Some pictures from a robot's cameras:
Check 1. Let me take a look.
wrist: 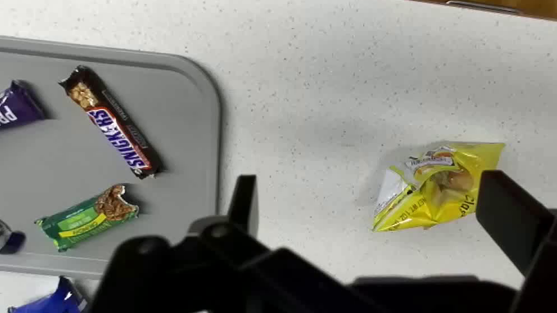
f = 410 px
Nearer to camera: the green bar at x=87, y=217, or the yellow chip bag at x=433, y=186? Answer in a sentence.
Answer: In this photo, of the green bar at x=87, y=217 and the yellow chip bag at x=433, y=186, the one closer to the camera is the yellow chip bag.
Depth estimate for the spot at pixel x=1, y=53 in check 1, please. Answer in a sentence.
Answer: Looking through the camera, the spot at pixel x=1, y=53 in check 1 is about 42.8 centimetres away.
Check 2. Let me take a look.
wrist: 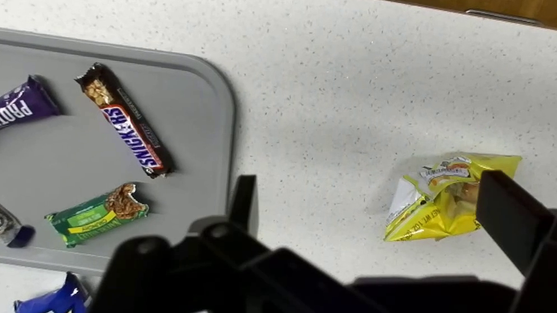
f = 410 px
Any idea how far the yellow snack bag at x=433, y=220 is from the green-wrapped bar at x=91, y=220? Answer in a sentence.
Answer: The actual distance between the yellow snack bag at x=433, y=220 and the green-wrapped bar at x=91, y=220 is close to 38.1 centimetres.
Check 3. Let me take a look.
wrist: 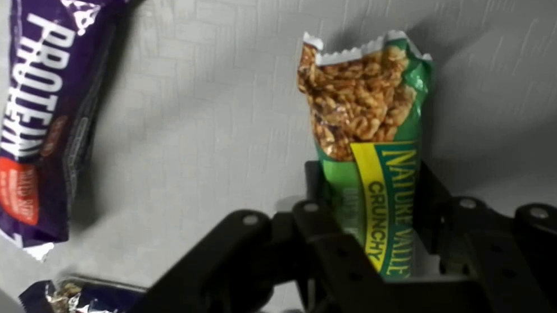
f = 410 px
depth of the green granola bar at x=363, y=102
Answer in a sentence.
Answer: From where the picture was taken, the green granola bar at x=363, y=102 is about 13.7 centimetres away.
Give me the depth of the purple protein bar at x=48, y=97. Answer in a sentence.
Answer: Relative to the camera, the purple protein bar at x=48, y=97 sits at a depth of 16.2 centimetres.
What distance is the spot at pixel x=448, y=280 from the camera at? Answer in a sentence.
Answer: The estimated depth of the spot at pixel x=448, y=280 from the camera is 9.4 centimetres.
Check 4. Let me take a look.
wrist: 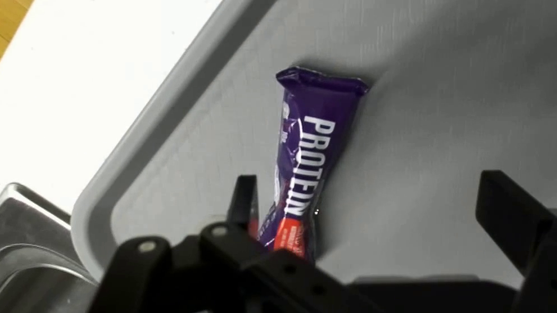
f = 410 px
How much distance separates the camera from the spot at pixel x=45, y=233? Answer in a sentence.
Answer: The spot at pixel x=45, y=233 has a depth from the camera of 30.2 centimetres.
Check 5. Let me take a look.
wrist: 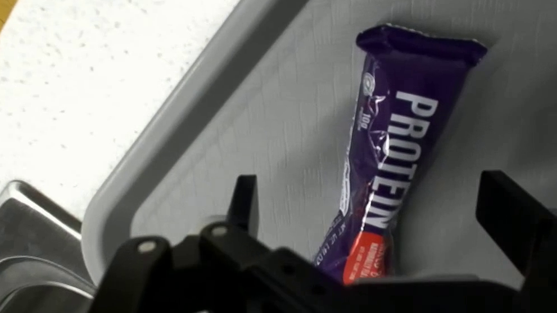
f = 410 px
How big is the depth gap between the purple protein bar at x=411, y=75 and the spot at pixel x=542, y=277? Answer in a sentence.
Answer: The depth gap between the spot at pixel x=542, y=277 and the farther purple protein bar at x=411, y=75 is 7.3 centimetres.
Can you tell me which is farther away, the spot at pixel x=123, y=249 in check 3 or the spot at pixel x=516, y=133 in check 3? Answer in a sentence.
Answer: In terms of distance to the camera, between the spot at pixel x=123, y=249 in check 3 and the spot at pixel x=516, y=133 in check 3 the larger belongs to the spot at pixel x=123, y=249 in check 3.
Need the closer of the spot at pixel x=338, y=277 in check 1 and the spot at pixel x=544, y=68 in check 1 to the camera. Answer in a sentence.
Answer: Out of the spot at pixel x=338, y=277 in check 1 and the spot at pixel x=544, y=68 in check 1, closest to the camera is the spot at pixel x=544, y=68 in check 1.
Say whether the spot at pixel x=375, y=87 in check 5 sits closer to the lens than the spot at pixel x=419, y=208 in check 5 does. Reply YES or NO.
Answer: YES.
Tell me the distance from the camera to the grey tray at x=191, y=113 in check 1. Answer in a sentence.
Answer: The distance from the camera to the grey tray at x=191, y=113 in check 1 is 45.0 centimetres.
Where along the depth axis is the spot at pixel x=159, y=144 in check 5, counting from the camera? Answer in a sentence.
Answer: The distance between the camera and the spot at pixel x=159, y=144 in check 5 comes out to 19.4 centimetres.
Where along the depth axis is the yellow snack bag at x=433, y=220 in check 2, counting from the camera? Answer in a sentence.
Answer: Along the camera's viewing axis, the yellow snack bag at x=433, y=220 in check 2 is 38.9 centimetres out.
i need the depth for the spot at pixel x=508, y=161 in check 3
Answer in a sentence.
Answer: Along the camera's viewing axis, the spot at pixel x=508, y=161 in check 3 is 16.7 centimetres out.
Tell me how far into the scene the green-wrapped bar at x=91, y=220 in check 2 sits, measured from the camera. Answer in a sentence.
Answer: From where the picture was taken, the green-wrapped bar at x=91, y=220 in check 2 is about 49.0 centimetres away.
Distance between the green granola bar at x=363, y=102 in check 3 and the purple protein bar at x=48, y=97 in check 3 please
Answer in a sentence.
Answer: Taking depth into account, the green granola bar at x=363, y=102 in check 3 and the purple protein bar at x=48, y=97 in check 3 are 12.1 centimetres apart.
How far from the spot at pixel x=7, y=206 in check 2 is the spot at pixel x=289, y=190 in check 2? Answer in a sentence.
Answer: From the spot at pixel x=289, y=190 in check 2 to the spot at pixel x=7, y=206 in check 2 it is 35.0 centimetres.
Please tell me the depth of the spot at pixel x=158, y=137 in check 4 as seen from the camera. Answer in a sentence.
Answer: The z-distance from the camera to the spot at pixel x=158, y=137 in check 4 is 25.3 centimetres.
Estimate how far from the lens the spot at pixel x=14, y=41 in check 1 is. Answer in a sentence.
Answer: The spot at pixel x=14, y=41 in check 1 is at a depth of 40.7 centimetres.
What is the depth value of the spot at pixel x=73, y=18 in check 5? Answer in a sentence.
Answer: The spot at pixel x=73, y=18 in check 5 appears at a camera distance of 19.5 centimetres.
